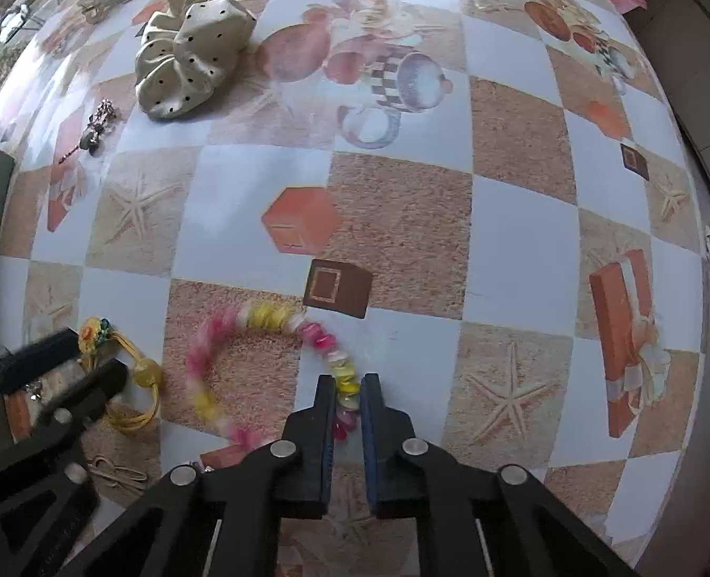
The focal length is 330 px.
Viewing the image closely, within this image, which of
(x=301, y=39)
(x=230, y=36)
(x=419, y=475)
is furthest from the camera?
(x=301, y=39)

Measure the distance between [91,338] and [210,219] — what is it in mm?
86

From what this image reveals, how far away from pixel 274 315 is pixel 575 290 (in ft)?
0.461

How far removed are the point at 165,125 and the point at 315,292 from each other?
0.411ft

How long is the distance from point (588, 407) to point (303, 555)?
0.527 feet

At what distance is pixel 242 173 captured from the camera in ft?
0.442

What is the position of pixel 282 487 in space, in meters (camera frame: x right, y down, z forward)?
(-0.017, 0.047, 0.065)

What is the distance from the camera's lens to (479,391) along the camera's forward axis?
127 mm

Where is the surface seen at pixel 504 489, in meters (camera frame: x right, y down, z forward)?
(0.035, 0.046, 0.058)

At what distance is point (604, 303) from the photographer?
0.429 feet

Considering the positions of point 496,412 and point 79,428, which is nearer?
point 79,428

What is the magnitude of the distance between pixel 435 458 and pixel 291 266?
0.299 ft

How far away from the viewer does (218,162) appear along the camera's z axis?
135 millimetres

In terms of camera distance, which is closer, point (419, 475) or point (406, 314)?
point (419, 475)

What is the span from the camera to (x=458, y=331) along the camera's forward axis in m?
0.130

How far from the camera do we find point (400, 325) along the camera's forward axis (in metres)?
0.129

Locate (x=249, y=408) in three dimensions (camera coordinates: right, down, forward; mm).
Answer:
(-45, 50, 125)

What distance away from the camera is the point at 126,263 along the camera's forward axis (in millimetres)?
130

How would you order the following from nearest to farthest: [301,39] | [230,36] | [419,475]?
[419,475] < [230,36] < [301,39]

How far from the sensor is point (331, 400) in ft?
0.335

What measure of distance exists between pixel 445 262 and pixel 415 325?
1.15 inches

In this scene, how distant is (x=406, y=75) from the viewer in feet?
0.465
